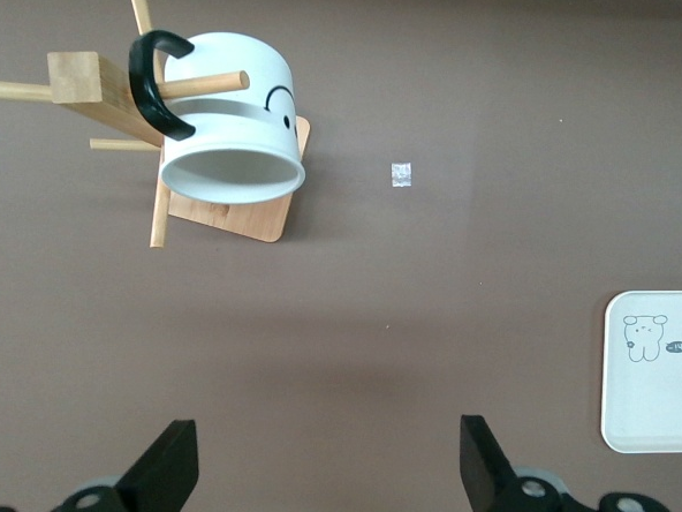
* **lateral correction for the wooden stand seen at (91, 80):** left
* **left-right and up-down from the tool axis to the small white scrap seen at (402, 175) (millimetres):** right by 64 and up by 132
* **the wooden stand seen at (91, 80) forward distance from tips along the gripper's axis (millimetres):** 76
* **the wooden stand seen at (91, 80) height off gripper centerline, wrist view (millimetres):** up by 148
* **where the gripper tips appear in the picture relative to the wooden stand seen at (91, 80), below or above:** below
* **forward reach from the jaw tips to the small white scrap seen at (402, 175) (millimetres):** 419
